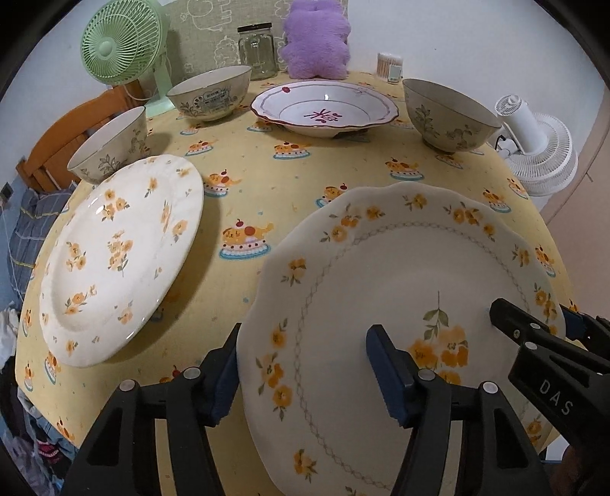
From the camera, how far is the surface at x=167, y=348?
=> 125 millimetres
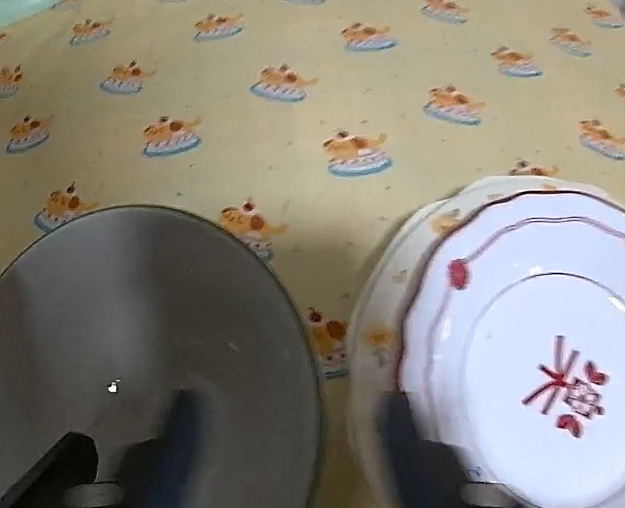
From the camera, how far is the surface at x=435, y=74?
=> 316 millimetres
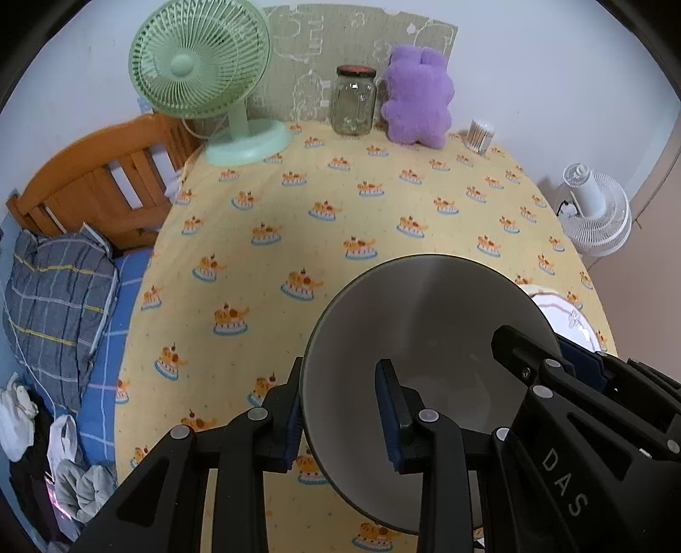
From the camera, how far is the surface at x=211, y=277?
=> 271 millimetres
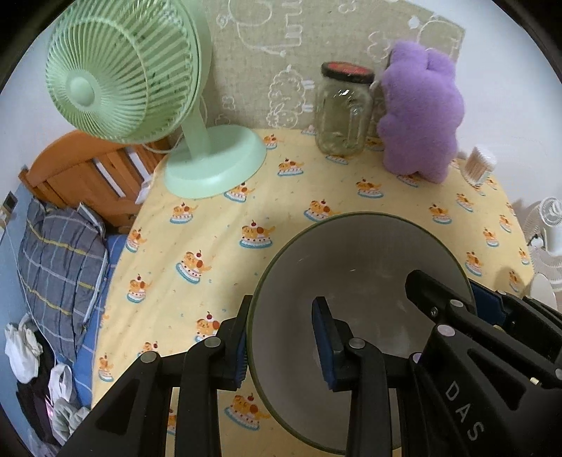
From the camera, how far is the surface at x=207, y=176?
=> 278 millimetres
